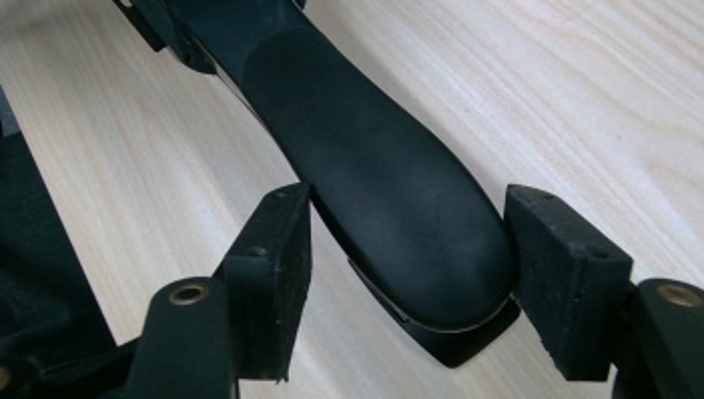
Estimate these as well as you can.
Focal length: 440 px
camera range to the spot at [179, 101]: 24 cm
camera range to the spot at [43, 263]: 25 cm
camera range to the spot at [494, 35]: 21 cm
camera range to the spot at [530, 35]: 21 cm
camera range to the spot at [347, 315]: 19 cm
camera range to the spot at [231, 177]: 22 cm
the spot at [486, 303] observed depth: 9 cm
the spot at [231, 177] ↔ the spot at [43, 263] distance: 13 cm
